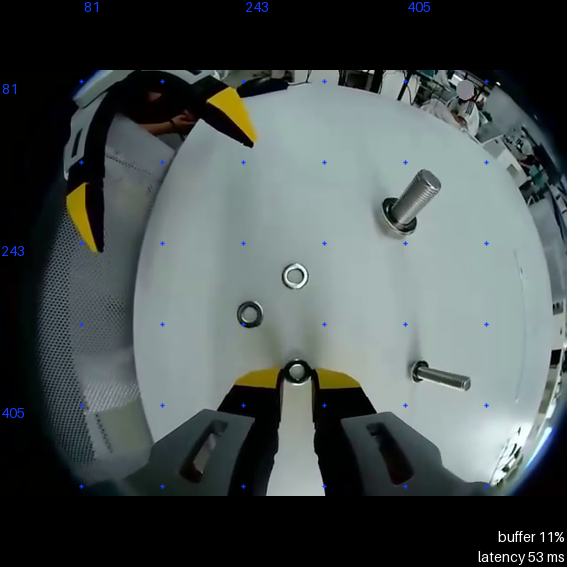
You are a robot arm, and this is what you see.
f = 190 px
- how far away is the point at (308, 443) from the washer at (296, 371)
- 0.065 metres
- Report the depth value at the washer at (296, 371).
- 0.117 metres
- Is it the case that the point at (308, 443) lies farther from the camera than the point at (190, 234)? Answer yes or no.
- no
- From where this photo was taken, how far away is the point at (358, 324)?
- 0.124 metres
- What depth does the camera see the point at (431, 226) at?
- 0.141 metres
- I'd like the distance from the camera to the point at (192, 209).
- 0.147 metres
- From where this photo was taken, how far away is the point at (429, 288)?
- 0.129 metres
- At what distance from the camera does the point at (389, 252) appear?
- 0.135 metres
